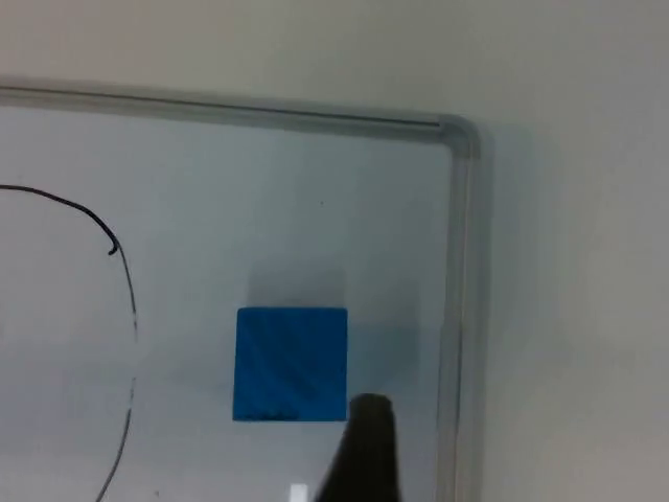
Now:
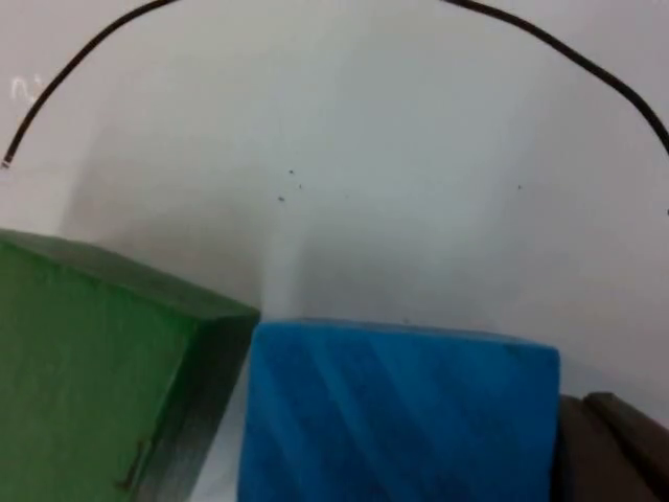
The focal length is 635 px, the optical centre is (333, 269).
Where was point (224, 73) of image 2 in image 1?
out of view
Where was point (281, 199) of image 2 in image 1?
out of view
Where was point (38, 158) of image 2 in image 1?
out of view
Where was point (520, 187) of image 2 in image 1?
[50, 257]
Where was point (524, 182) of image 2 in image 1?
[51, 254]
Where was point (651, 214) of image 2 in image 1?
[109, 254]
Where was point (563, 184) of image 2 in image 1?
[69, 251]
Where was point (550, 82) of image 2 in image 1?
[54, 208]
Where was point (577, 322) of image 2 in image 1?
[86, 309]
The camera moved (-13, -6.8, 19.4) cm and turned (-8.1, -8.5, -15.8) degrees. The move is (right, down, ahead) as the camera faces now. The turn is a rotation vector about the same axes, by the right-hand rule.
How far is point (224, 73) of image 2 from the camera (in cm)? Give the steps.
In image 1: out of view, so can't triangulate
Estimated depth: about 16.6 cm
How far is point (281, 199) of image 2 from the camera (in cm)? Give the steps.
In image 1: out of view, so can't triangulate
Estimated depth: about 16.2 cm
